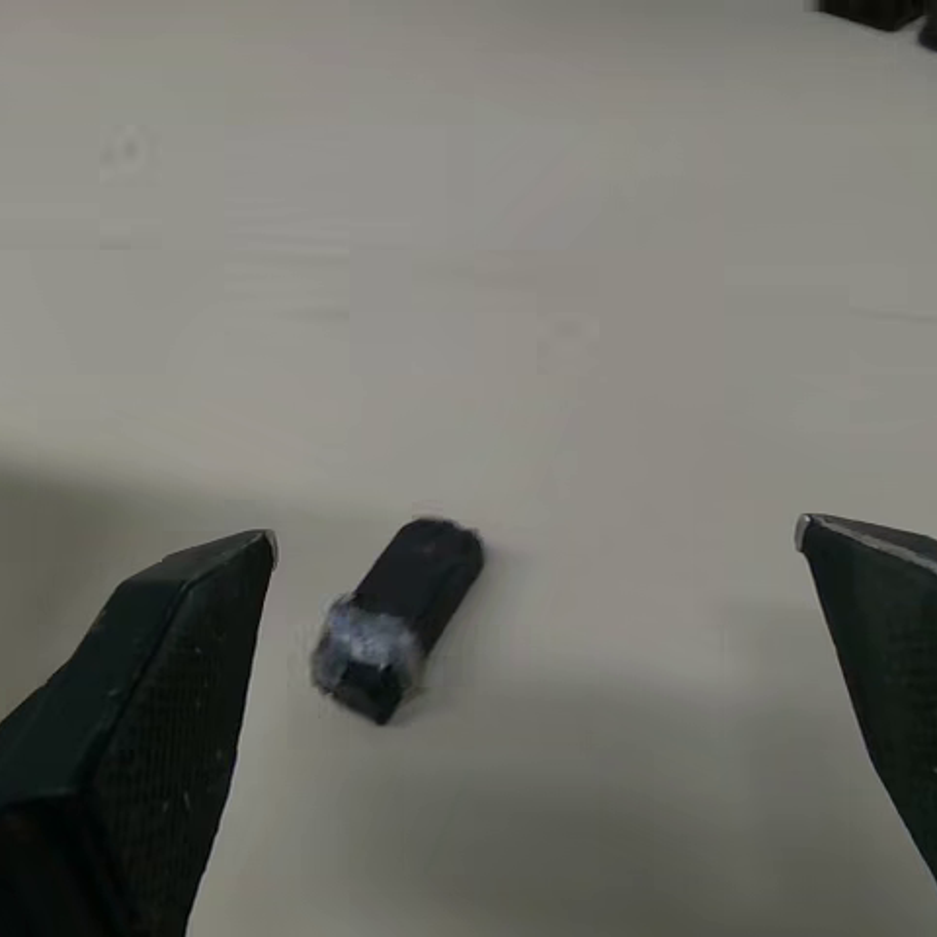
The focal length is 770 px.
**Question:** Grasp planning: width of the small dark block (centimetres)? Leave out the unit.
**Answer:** 2

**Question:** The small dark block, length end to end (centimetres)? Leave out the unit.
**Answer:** 4

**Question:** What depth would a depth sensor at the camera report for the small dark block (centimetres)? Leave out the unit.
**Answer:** 14

